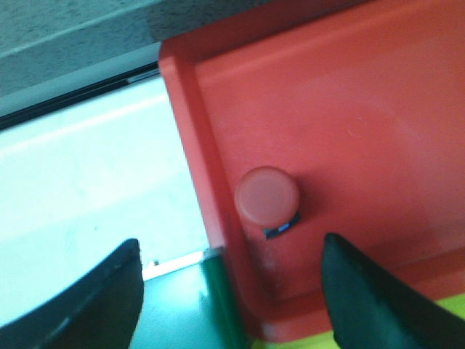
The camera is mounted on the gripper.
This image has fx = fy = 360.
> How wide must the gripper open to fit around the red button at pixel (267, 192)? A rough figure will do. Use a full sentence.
The red button at pixel (267, 192) is approximately 4 cm in width.
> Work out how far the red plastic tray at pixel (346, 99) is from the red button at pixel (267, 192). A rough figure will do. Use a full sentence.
The vector from the red plastic tray at pixel (346, 99) to the red button at pixel (267, 192) has a length of 13 cm.
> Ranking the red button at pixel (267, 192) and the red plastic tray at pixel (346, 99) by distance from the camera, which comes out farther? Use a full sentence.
Comparing the red button at pixel (267, 192) with the red plastic tray at pixel (346, 99), the object at greater depth is the red plastic tray.
